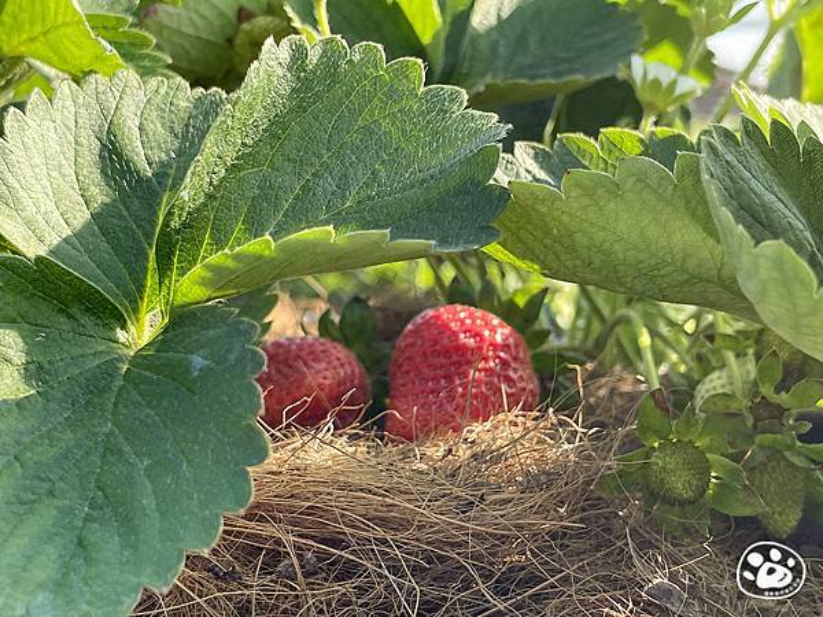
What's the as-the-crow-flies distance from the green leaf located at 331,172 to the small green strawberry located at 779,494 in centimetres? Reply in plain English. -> Looks like 11.8 centimeters.
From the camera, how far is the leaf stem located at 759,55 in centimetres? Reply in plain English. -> Close to 48.1 centimeters.
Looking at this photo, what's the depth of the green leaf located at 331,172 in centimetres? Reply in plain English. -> 39.3 centimeters from the camera.
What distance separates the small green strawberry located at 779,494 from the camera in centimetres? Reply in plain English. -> The depth is 40.0 centimeters.
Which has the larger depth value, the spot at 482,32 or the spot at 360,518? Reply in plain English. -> The spot at 482,32, by depth.
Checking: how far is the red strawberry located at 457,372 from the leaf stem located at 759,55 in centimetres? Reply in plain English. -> I get 11.8 centimeters.
